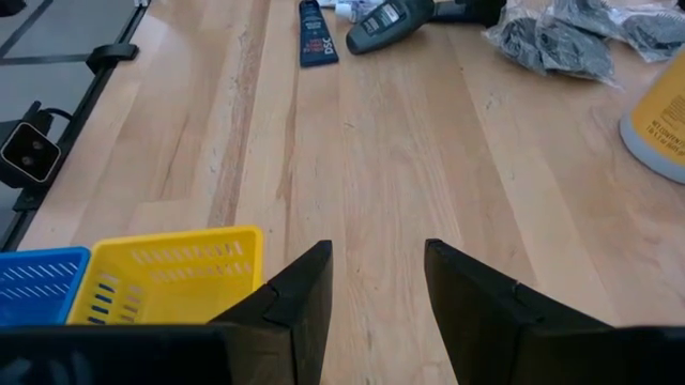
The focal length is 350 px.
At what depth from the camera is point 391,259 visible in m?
0.269

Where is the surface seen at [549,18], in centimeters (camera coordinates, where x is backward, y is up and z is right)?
(-38.3, 19.7, 22.9)

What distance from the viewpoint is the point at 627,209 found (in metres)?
0.284

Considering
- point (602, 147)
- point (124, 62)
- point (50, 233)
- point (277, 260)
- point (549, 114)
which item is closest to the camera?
point (277, 260)

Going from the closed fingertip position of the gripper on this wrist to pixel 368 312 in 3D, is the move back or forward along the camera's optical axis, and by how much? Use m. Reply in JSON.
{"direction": "forward", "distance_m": 0.139}

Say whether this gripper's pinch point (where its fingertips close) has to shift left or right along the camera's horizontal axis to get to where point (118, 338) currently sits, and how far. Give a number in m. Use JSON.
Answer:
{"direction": "left", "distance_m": 0.033}

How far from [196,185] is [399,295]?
0.206 m

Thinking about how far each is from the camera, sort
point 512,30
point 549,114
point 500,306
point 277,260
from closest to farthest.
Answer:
1. point 500,306
2. point 277,260
3. point 549,114
4. point 512,30

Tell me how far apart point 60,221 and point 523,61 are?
488mm

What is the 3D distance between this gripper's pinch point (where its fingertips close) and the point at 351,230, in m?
0.177

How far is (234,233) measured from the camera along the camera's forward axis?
0.224m

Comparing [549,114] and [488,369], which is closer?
[488,369]

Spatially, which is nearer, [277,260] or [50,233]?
[277,260]

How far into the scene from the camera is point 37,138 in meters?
0.315

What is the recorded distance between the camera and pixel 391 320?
0.244 metres

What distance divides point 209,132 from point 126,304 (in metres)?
0.185

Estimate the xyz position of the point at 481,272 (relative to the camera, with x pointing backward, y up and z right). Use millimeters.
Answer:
(-80, -18, 32)

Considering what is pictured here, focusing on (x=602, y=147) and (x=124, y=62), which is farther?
(x=124, y=62)

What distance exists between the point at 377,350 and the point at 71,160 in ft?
1.130

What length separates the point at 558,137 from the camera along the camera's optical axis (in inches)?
13.02

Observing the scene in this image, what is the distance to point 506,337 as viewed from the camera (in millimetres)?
62

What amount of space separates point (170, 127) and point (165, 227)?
0.123 meters

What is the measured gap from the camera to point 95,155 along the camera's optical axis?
1.136 ft

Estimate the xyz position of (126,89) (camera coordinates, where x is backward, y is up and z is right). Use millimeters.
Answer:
(-402, 124, -255)

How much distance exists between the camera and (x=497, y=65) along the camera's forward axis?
394 mm

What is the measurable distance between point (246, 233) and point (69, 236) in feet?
0.614

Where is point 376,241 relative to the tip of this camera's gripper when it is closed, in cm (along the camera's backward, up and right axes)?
(-17.0, -1.9, 1.5)
